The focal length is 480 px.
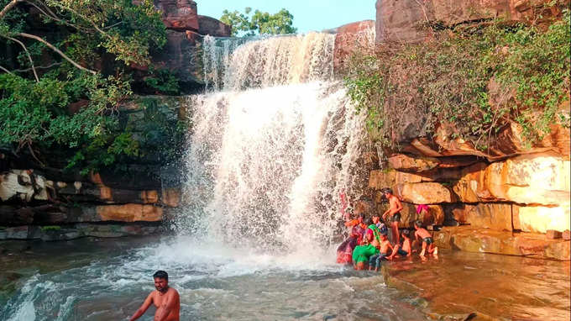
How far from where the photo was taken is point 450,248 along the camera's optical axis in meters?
8.98

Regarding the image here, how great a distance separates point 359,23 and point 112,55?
7719 millimetres

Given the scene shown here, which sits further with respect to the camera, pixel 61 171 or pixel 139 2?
pixel 139 2

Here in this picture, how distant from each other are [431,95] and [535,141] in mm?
1873

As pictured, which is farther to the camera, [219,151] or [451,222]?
[219,151]

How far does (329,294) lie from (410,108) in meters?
3.71

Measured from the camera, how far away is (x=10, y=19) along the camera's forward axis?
13211 mm

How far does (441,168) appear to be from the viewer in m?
9.72

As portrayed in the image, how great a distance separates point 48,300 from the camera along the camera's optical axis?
7484mm

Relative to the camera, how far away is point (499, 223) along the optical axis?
893 centimetres

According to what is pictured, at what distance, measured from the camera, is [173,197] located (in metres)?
12.4

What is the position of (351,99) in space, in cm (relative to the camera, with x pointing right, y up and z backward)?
(138, 127, -1009)

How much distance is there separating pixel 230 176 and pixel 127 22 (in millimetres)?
6558

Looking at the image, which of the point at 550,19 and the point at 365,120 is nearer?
the point at 550,19

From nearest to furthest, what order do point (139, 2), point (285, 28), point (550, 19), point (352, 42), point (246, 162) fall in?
point (550, 19), point (246, 162), point (352, 42), point (139, 2), point (285, 28)

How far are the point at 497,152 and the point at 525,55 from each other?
1.72 m

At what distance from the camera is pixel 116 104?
11.8 m

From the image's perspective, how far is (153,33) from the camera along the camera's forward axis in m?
15.4

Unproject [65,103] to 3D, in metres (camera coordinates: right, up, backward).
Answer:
(-5.36, 1.38, -11.77)

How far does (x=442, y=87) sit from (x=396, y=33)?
2590mm

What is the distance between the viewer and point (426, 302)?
601cm

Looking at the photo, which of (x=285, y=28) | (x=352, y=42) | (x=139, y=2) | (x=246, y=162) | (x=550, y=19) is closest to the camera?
(x=550, y=19)

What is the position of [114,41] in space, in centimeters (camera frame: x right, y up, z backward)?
(-452, 314, -1276)
